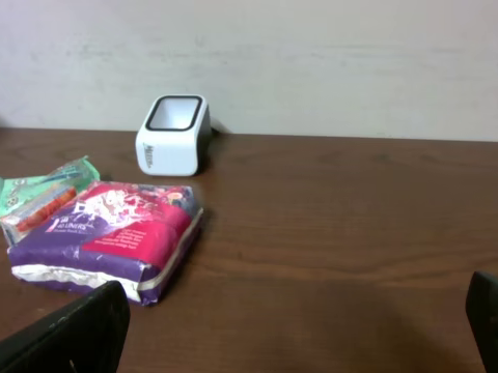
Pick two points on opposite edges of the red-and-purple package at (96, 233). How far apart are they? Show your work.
Actual size ≈ 13.4 cm
Endpoints: (40, 223), (186, 249)
Apparent size = √((186 - 40)² + (249 - 223)²) = 148 px
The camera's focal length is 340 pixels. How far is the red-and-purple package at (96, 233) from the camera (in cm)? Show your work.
Depth = focal length · actual size / apparent size = 340 · 13.4 / 148 = 30.8 cm
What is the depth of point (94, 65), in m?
0.574
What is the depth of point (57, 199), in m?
0.348
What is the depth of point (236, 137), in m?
0.607
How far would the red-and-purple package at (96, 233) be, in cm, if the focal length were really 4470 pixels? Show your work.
Depth = focal length · actual size / apparent size = 4470 · 13.4 / 148 = 404.7 cm
